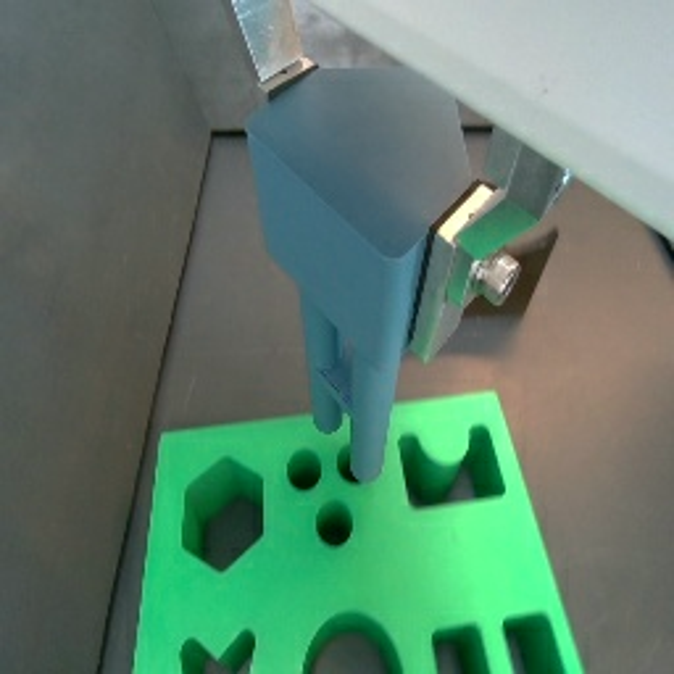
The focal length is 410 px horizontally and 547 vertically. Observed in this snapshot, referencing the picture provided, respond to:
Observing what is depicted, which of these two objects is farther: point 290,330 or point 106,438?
point 290,330

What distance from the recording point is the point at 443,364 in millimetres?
358

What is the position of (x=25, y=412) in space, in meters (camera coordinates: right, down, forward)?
(-0.192, 0.034, 0.258)

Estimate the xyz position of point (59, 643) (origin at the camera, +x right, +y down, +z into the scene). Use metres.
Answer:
(-0.156, 0.132, 0.237)

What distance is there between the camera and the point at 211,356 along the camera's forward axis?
1.182 ft

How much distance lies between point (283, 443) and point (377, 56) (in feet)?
1.306

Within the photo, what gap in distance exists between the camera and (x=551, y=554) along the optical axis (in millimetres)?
284

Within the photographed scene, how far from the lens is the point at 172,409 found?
1.102 ft

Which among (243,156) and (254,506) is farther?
(243,156)

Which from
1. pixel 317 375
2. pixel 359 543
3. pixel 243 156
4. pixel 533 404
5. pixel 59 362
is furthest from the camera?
pixel 243 156

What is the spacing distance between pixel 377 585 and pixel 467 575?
51 millimetres

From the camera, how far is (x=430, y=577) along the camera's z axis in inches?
9.08

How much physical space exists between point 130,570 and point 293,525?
125 mm

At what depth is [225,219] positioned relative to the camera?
1.453 feet

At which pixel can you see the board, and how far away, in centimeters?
(267,583), 22.9 centimeters

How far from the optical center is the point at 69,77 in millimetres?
362

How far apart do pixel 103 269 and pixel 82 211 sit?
0.040m

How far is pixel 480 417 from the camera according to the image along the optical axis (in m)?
0.278
